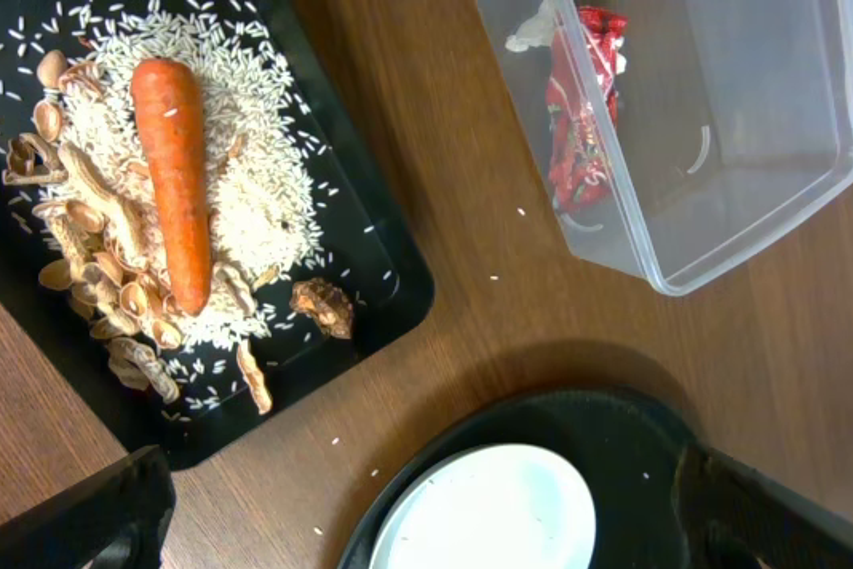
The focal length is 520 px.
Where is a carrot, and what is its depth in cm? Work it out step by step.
Location: (165, 87)
Opposite edges: (160, 60), (203, 306)
Apparent size = √((203 − 160)² + (306 − 60)²) = 250 px
True size ≈ 12.5 cm
Depth = focal length × true size ÷ apparent size = 520 × 12.5 ÷ 250 = 26.0 cm
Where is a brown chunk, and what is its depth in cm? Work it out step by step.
Location: (321, 302)
Opposite edges: (296, 283), (351, 326)
Apparent size = √((351 − 296)² + (326 − 283)²) = 70 px
True size ≈ 4.2 cm
Depth = focal length × true size ÷ apparent size = 520 × 4.2 ÷ 70 = 31.2 cm
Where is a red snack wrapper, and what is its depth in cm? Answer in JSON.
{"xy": [577, 175], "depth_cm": 31.5}
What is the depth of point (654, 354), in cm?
43.0
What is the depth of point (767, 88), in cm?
35.7
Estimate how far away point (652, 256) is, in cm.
28.2
